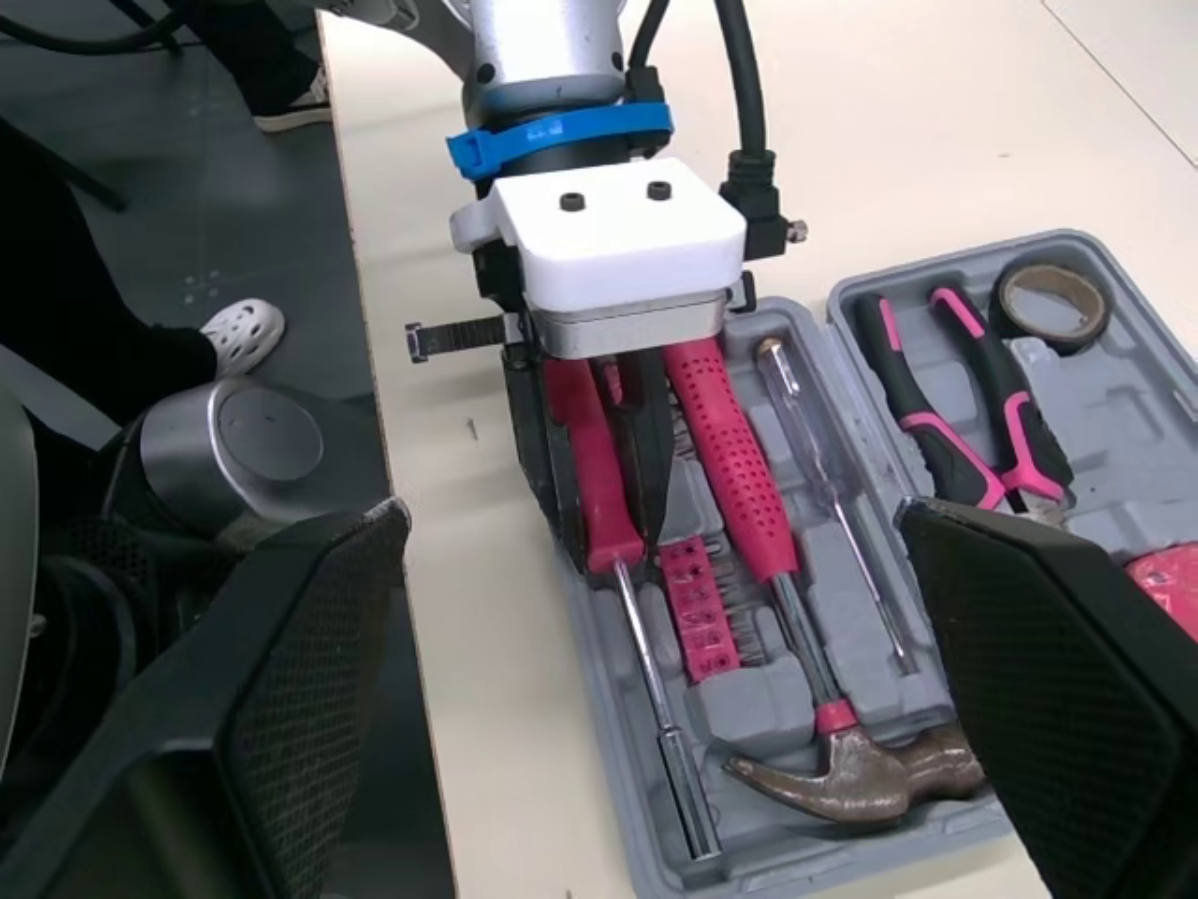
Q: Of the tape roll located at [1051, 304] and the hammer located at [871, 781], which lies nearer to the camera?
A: The hammer
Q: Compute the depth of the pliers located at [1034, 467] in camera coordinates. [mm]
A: ~252 millimeters
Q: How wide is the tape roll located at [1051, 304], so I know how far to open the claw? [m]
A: ~0.043 meters
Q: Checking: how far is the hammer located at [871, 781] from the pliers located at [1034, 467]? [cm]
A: ~12.3 centimeters
